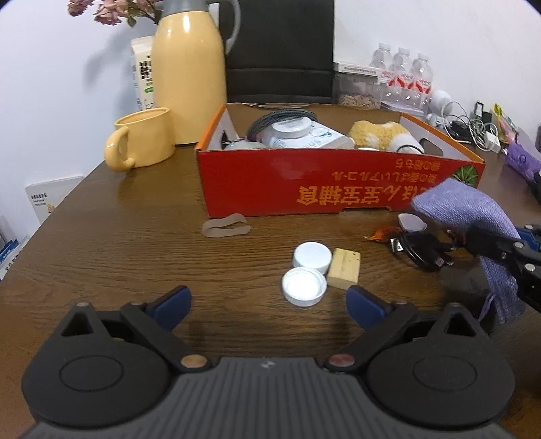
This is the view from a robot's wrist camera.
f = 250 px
A string stretched from the spot at (200, 319) to the spot at (457, 156) would measure 359 mm.
A string stretched from the spot at (156, 234) to the spot at (71, 183) would measure 843 mm.
A string stretched from the spot at (325, 309) to the spot at (240, 78) would measure 515 mm.
Depth-wise, of the spot at (457, 156) and the spot at (325, 309), the nearer is the spot at (325, 309).
The depth of the spot at (240, 78) is 490 mm.
For the spot at (200, 319) versus the spot at (361, 37), closer to the camera is the spot at (200, 319).
The range from the camera to the spot at (71, 183) is 740 mm.
From the lens, the spot at (156, 234) is about 228 mm away.
